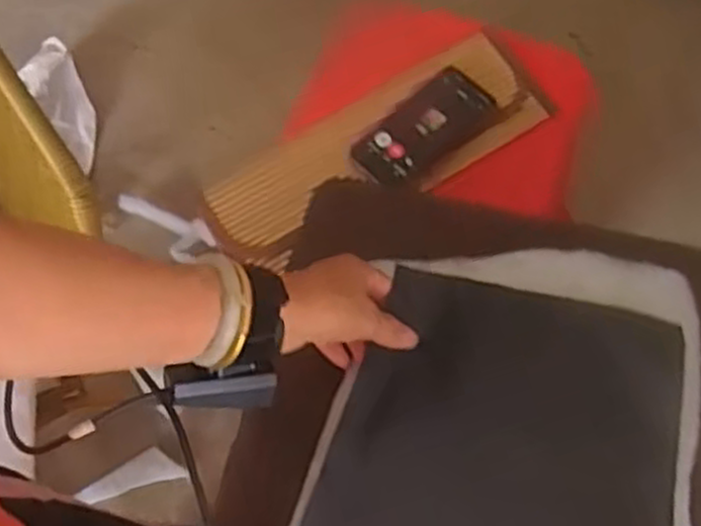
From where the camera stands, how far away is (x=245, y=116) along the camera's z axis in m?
1.450

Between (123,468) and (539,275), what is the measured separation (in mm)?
865

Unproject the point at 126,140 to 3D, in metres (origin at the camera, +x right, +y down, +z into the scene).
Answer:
(-0.406, -0.223, 1.451)

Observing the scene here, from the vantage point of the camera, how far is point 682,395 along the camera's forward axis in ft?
1.805

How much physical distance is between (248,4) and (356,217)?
1.015 meters

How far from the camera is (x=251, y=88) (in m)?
1.470

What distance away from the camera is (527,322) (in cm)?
58.4

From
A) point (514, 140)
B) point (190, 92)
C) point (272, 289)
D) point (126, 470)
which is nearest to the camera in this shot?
point (272, 289)

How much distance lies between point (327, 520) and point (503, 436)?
5.42 inches

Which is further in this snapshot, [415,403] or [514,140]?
[514,140]

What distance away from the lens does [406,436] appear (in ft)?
1.894

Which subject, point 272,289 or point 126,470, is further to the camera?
point 126,470

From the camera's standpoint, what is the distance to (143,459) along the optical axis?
124.0cm

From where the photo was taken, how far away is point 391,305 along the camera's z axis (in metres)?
0.589

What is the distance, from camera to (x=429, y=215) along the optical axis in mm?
656

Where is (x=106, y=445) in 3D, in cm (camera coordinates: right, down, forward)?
(-37.5, 28.1, 122.9)

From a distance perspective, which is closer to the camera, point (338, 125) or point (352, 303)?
point (352, 303)

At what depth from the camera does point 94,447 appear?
123.0 centimetres

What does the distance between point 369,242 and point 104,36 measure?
1.045 metres

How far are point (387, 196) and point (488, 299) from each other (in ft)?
0.432

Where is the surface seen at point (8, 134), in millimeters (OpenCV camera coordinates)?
(-364, -137, 850)

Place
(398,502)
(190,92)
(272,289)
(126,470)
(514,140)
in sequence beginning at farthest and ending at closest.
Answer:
(190,92) > (126,470) > (514,140) > (398,502) > (272,289)

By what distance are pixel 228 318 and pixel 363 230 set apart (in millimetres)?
237
